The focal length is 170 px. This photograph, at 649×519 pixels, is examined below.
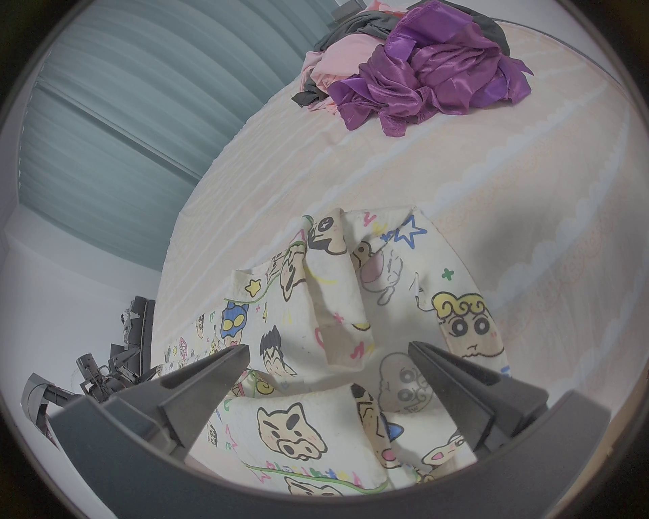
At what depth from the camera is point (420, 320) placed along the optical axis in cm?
9.6

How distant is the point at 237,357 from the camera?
0.252 ft

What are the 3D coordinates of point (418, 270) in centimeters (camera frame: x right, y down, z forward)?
(6.2, 0.7, 10.6)

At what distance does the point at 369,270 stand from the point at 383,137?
0.154 m

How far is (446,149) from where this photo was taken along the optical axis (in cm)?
11.9

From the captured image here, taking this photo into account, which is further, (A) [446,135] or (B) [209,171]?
(B) [209,171]

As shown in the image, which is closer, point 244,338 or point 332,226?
point 332,226

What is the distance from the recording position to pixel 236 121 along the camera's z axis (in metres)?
0.996

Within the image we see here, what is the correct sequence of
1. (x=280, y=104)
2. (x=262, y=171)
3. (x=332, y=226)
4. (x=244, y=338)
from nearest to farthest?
(x=332, y=226) < (x=244, y=338) < (x=262, y=171) < (x=280, y=104)

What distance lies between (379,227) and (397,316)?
0.205 ft

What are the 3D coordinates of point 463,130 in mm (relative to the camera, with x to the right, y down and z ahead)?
(133, -123, 113)

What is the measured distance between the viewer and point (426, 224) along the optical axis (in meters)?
0.106

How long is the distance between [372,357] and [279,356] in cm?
6.3

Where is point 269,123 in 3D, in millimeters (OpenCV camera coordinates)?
(-176, -442, 466)

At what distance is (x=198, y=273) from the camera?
0.354m

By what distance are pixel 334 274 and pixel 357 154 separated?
156 millimetres

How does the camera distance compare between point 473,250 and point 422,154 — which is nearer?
point 473,250

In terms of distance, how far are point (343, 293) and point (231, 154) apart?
837 millimetres

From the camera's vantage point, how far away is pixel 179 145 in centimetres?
95.4

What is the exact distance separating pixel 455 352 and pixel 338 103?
0.289 m

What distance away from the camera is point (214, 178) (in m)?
0.652

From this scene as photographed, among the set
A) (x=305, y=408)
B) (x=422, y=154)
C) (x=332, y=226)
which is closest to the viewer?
(x=305, y=408)

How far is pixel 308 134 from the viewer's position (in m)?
0.269
